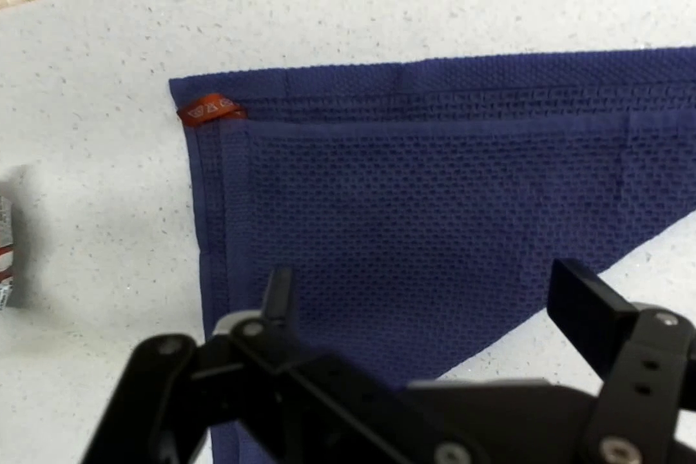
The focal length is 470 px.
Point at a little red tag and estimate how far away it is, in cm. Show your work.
Pixel: (211, 109)
Endpoints: (178, 115), (238, 104)
Span in pixels = √((238 - 178)² + (115 - 104)²) = 61 px
True span ≈ 3.4 cm
Distance = focal length × true span / span in pixels = 470 × 3.4 / 61 = 26.2 cm
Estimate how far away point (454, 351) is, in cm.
30.8
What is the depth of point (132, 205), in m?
0.299
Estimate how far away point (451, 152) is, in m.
0.259
